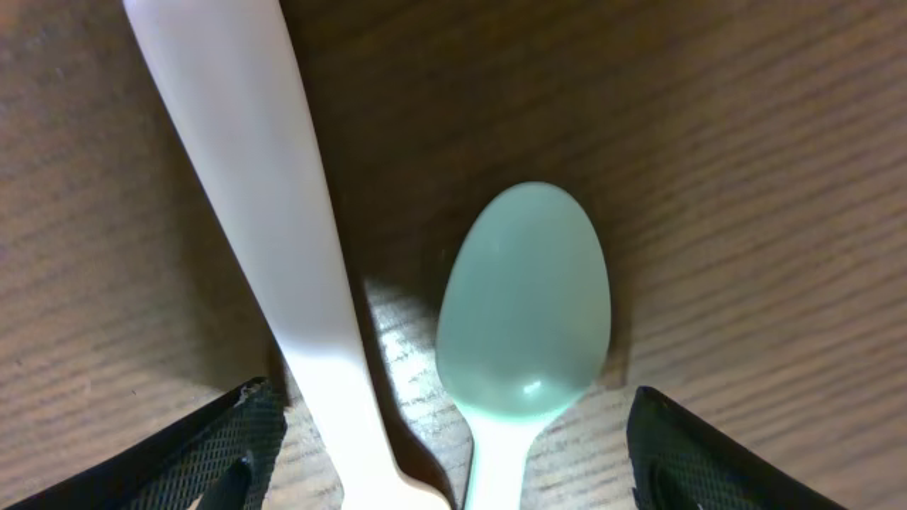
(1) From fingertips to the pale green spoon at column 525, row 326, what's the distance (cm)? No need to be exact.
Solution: 3 cm
